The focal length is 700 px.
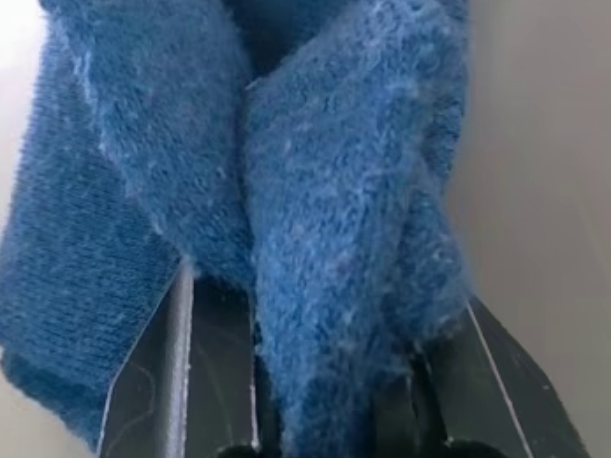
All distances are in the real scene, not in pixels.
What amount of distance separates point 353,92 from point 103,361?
2.16 inches

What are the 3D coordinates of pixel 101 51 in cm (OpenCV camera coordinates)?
(-2.3, -2.0, 7.5)

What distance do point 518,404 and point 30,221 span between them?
77 mm

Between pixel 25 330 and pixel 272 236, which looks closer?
pixel 272 236

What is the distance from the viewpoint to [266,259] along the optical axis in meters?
0.067

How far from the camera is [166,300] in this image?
70mm

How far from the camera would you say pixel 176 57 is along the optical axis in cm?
7.8

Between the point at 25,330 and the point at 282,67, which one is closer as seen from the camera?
the point at 282,67

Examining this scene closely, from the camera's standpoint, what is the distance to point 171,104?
2.91 inches

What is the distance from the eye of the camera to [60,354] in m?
0.102

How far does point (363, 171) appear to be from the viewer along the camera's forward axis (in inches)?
2.47

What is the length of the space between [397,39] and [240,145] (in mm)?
21

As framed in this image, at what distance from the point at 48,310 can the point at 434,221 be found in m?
0.064

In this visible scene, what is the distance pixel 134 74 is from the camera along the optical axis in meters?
0.074

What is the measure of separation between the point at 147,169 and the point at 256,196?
1.2cm

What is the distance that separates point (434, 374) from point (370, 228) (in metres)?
0.015

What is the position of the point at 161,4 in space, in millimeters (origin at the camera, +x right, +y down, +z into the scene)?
(-17, -27, 80)

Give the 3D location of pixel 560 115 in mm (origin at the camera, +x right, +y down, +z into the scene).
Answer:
(37, -17, 103)

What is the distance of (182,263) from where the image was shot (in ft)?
0.243

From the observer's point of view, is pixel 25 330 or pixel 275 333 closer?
pixel 275 333

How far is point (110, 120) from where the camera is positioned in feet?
0.241
